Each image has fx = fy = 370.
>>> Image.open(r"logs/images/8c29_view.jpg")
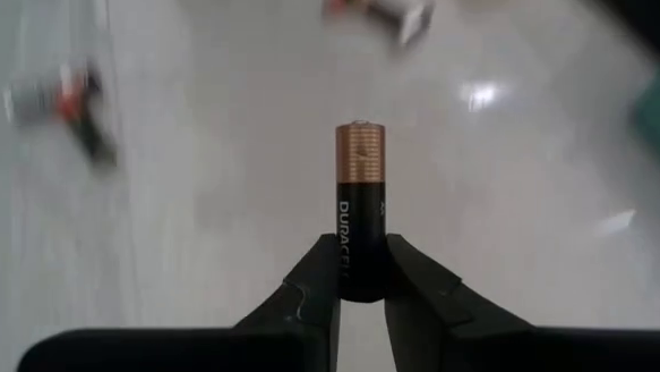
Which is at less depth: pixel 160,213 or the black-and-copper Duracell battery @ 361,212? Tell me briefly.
It's the black-and-copper Duracell battery @ 361,212.
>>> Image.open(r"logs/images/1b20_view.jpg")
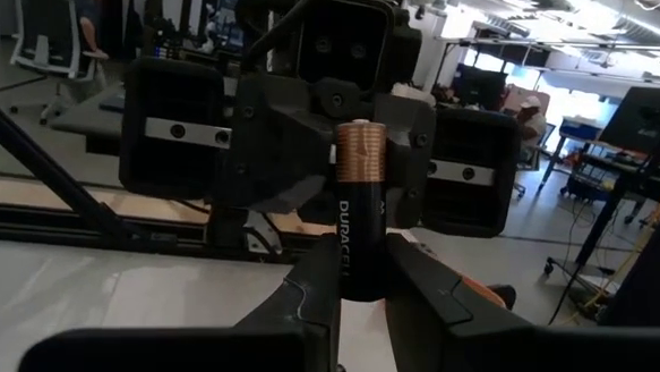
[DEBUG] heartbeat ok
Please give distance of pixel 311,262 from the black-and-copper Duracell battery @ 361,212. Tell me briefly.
That's roughly 1.9 centimeters.
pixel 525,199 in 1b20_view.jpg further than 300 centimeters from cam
Yes.
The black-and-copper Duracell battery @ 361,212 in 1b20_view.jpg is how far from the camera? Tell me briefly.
Around 9.5 centimeters.
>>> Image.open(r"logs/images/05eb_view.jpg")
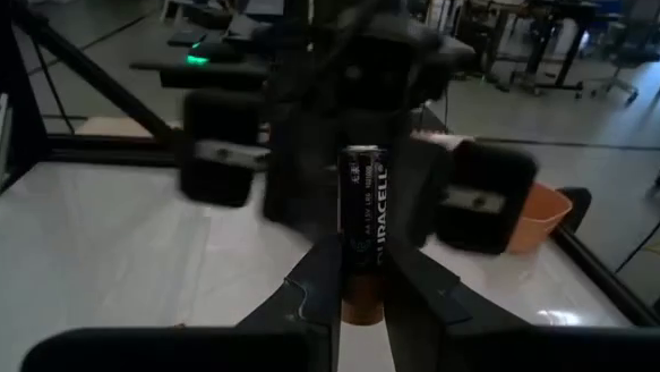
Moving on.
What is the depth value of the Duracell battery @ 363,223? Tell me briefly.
Estimated at 9.6 centimeters.
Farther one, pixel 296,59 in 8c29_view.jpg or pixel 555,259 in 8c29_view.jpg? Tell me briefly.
Pixel 296,59 in 8c29_view.jpg is the more distant one.
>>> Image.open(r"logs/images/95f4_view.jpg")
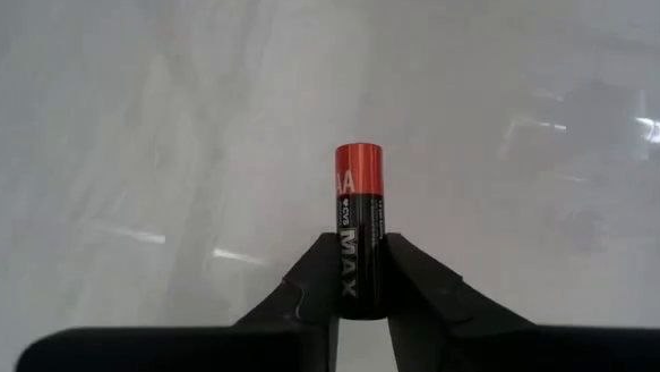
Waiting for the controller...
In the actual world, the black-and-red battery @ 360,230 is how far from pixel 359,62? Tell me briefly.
13.3 centimeters
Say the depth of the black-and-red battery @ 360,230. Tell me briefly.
Approximately 9.4 centimeters.
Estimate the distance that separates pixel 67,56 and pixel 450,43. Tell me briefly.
Roughly 20.6 centimeters in a straight line.
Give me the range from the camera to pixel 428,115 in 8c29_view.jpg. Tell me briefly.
Its depth is about 25.5 centimeters.
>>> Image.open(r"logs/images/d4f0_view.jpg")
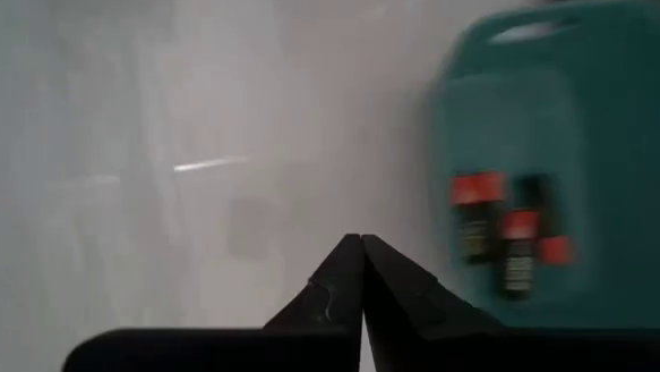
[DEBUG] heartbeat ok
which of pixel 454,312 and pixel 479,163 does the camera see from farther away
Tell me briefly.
Pixel 479,163 is further.
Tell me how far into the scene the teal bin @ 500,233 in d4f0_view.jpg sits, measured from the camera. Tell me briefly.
Looks like 19.9 centimeters.
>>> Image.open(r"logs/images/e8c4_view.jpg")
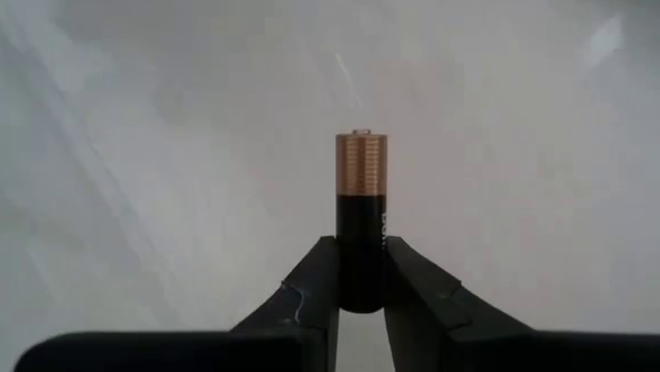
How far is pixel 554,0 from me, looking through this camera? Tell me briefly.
Pixel 554,0 sits about 20.5 centimeters away.
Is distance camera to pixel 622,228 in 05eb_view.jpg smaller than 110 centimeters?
No.
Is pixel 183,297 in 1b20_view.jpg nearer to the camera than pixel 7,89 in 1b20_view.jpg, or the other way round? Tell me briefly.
It looks like pixel 183,297 in 1b20_view.jpg is nearer.
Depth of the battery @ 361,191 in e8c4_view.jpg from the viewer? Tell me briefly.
Close to 9.5 centimeters.
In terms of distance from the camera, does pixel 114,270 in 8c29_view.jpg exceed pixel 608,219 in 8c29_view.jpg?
No.
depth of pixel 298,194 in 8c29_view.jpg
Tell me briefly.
The camera is 20.7 centimeters from pixel 298,194 in 8c29_view.jpg.
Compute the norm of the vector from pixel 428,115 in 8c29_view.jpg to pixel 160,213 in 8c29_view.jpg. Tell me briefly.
About 18.1 centimeters apart.
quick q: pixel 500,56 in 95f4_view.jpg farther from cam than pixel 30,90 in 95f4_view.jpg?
Yes.
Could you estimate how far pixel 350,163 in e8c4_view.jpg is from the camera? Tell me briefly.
Its depth is about 9.8 centimeters.
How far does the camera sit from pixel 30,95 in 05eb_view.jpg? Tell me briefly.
I'd say 46.7 centimeters.
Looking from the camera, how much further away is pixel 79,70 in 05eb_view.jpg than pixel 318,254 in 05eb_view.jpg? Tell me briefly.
Pixel 79,70 in 05eb_view.jpg is 36.4 centimeters farther back.
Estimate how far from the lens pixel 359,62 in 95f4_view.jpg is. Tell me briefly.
About 20.2 centimeters.
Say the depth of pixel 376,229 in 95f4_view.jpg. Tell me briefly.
Looks like 9.5 centimeters.
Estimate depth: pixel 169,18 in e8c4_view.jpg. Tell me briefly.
That's 20.3 centimeters.
